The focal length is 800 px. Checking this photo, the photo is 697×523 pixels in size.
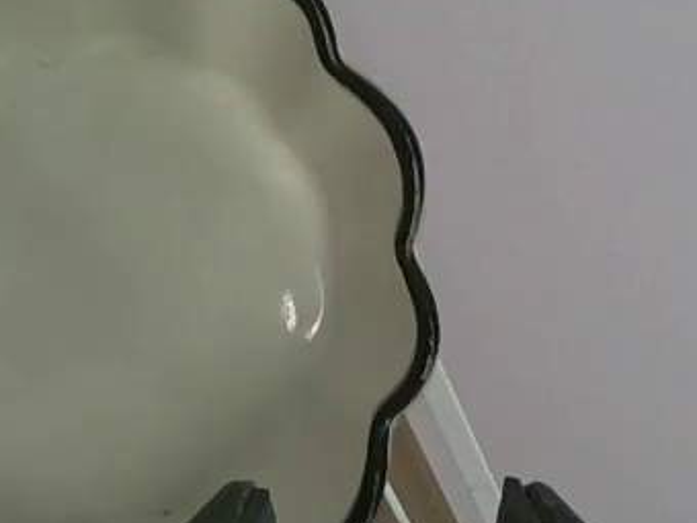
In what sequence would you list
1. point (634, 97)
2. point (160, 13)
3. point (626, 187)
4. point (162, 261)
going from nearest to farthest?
point (160, 13), point (162, 261), point (634, 97), point (626, 187)

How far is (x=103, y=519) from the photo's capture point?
0.560 feet

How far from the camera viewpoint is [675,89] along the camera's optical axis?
0.312 meters

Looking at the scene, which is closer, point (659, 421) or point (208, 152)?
point (208, 152)

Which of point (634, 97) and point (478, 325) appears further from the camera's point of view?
point (478, 325)

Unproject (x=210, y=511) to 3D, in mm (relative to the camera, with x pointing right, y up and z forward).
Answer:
(-14, -25, 83)

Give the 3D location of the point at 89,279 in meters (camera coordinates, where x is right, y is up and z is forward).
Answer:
(-0.056, -0.004, 0.175)

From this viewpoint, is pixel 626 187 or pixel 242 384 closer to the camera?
pixel 242 384

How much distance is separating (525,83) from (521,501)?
0.272m

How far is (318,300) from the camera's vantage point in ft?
0.584

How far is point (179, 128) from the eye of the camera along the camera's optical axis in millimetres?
171

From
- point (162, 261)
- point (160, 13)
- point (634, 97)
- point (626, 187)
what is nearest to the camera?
point (160, 13)

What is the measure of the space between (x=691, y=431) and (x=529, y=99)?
219 mm

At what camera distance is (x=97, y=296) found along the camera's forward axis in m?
0.175

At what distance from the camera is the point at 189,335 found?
0.583 feet

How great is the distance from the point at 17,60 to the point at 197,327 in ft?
0.219

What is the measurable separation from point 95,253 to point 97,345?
2.0cm

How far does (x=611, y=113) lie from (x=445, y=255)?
0.115 metres

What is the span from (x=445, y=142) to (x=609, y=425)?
201mm

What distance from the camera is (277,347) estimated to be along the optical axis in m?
0.179

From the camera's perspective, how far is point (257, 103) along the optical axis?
0.167 m

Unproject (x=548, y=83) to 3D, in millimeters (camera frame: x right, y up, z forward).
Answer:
(83, 74, 328)

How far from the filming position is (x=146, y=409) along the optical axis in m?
0.177
